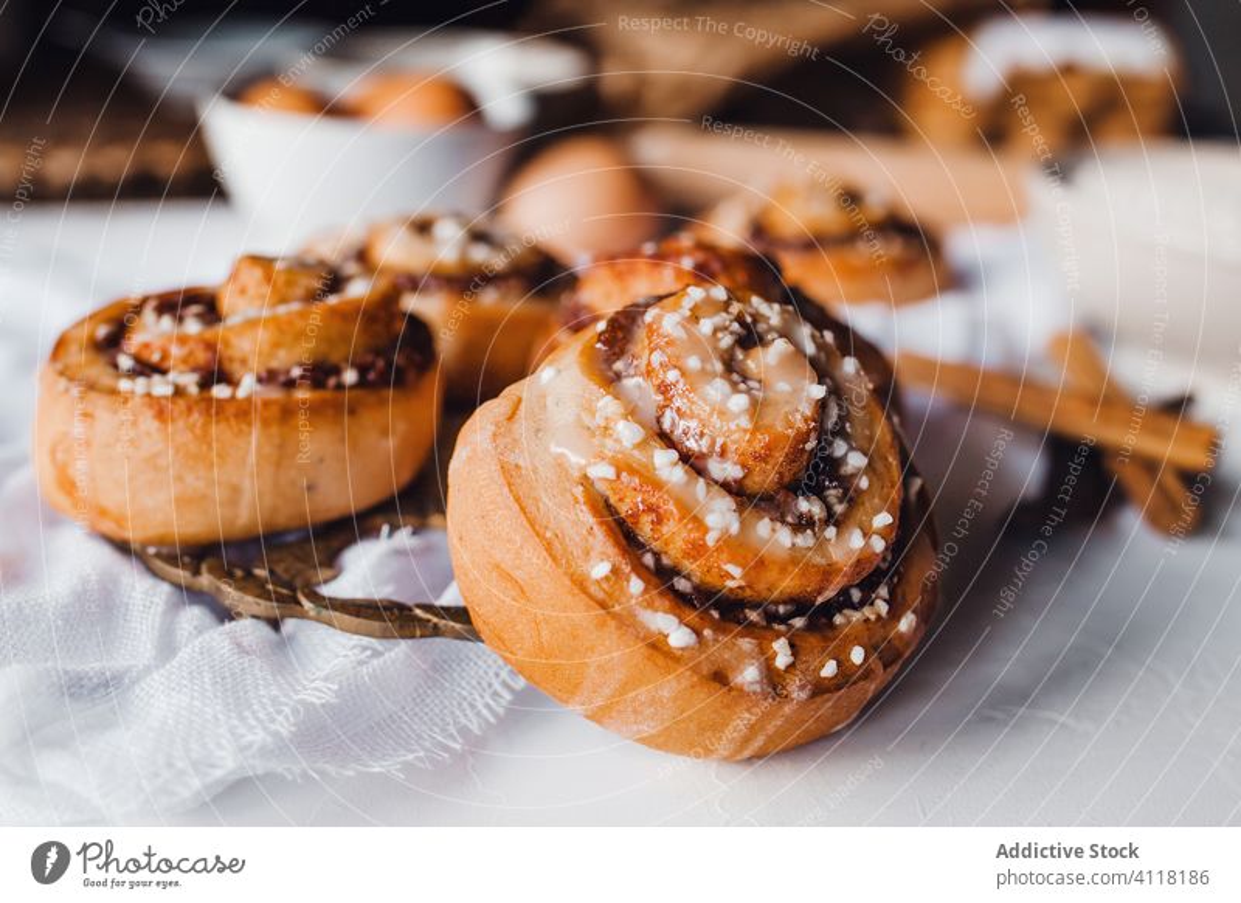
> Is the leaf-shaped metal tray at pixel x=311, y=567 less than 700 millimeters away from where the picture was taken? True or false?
true
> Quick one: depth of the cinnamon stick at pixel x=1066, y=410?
It's about 450 millimeters away.
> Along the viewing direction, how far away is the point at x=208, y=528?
About 379 millimeters from the camera.
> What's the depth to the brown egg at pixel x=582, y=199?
Approximately 534 millimeters.
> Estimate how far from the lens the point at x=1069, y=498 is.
The point at x=1069, y=498 sits about 436 millimeters away.
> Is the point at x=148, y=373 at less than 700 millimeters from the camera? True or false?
true
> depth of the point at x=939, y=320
The depth is 502 millimeters.
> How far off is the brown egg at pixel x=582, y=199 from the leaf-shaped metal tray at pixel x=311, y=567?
Straight line: 194 millimeters.
